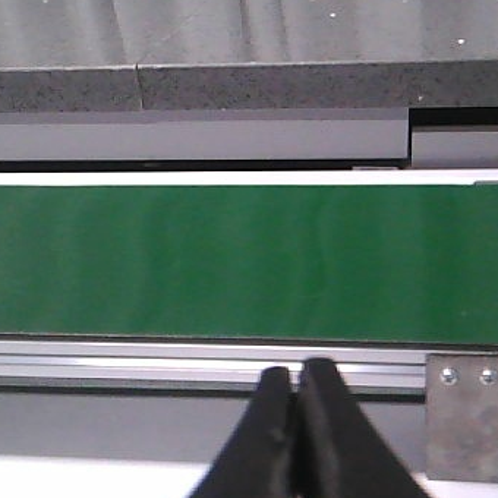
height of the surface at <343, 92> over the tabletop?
Around 7.0 cm

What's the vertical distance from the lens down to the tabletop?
Around 25.5 cm

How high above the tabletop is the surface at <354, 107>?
Around 5.8 cm

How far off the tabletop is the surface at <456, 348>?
Around 6.7 cm

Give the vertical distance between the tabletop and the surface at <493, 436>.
Around 2.6 cm

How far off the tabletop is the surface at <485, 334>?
Around 6.9 cm

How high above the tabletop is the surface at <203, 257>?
Around 7.1 cm

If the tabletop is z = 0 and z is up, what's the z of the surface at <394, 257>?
Around 6.9 cm

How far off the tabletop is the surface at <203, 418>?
Around 0.0 cm

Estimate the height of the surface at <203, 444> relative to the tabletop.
Around 0.0 cm

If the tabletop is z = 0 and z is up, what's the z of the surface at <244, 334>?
Around 6.9 cm

